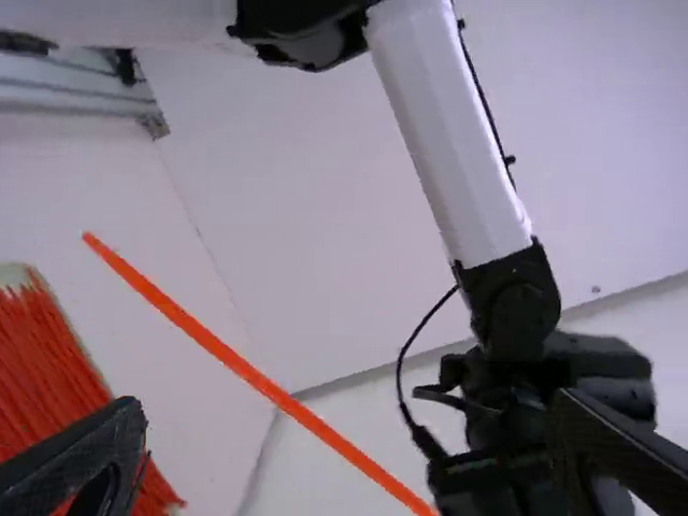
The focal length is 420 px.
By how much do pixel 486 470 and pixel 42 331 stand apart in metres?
0.46

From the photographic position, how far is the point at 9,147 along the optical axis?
1.620 feet

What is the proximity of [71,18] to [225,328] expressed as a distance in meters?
0.63

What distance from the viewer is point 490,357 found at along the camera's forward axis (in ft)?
0.98

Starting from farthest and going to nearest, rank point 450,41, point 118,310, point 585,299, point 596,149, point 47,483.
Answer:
1. point 585,299
2. point 596,149
3. point 118,310
4. point 450,41
5. point 47,483

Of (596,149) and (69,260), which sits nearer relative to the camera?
(69,260)

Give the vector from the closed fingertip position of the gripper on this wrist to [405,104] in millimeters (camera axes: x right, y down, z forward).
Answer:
(38, -137, 177)

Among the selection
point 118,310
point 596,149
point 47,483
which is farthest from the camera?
point 596,149

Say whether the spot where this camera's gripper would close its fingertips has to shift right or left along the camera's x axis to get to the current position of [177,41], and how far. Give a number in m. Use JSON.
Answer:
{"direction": "left", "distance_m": 0.121}

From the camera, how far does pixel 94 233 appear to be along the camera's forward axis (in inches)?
22.79

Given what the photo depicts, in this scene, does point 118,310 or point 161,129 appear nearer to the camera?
point 118,310

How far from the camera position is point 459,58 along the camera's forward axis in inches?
10.26

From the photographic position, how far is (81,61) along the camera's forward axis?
623 mm

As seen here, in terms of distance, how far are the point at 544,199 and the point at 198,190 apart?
2.220 feet

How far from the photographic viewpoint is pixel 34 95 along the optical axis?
0.52 metres

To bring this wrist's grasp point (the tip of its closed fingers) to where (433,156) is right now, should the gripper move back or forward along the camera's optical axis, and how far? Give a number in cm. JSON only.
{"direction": "forward", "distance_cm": 18.0}

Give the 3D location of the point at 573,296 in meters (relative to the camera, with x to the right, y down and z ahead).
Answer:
(0.469, 0.068, 0.861)

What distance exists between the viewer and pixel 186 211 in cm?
85.1

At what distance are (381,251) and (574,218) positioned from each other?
0.38 meters

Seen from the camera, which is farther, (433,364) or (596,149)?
(433,364)

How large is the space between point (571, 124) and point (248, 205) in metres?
0.63

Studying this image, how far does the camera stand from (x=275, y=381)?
0.96 m

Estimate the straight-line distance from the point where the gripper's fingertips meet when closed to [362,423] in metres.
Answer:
0.78

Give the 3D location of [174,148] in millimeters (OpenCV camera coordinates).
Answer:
(-333, -223, 819)

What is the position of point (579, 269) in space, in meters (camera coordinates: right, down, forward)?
(0.472, 0.013, 0.843)

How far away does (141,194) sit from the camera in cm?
71.9

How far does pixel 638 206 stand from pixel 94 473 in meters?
0.95
